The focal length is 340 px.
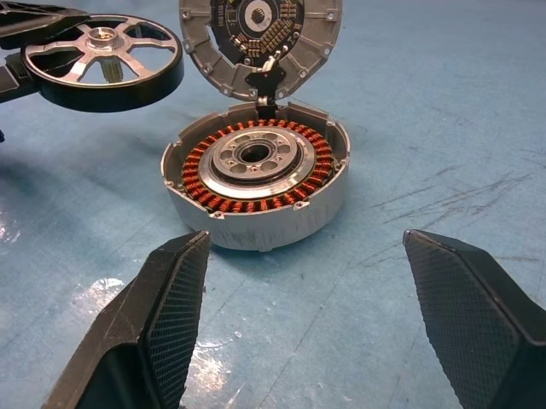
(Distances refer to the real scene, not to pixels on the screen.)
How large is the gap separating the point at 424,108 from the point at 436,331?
20.4 centimetres

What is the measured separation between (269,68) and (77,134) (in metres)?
0.16

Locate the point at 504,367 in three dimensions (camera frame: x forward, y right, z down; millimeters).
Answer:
(62, 43, 30)

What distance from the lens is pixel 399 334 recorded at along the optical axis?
13.7 cm

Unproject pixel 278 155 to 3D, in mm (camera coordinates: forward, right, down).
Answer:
(173, 5, -25)

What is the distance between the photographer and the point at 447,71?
284 mm

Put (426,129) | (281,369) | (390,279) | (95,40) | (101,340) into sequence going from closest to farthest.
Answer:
1. (101,340)
2. (281,369)
3. (390,279)
4. (95,40)
5. (426,129)

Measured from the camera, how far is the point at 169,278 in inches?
2.97

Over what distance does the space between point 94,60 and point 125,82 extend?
2.6cm

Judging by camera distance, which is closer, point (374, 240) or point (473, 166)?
point (374, 240)

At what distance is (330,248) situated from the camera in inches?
6.65

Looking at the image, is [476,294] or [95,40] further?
[95,40]

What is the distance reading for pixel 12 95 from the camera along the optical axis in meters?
0.19

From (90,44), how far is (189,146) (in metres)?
0.08

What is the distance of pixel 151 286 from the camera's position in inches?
2.83

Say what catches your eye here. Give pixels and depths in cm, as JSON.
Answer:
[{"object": "housing", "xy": [256, 184], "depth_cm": 16.3}]

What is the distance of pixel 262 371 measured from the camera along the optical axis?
0.431 feet

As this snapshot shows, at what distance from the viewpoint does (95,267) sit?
0.17 m
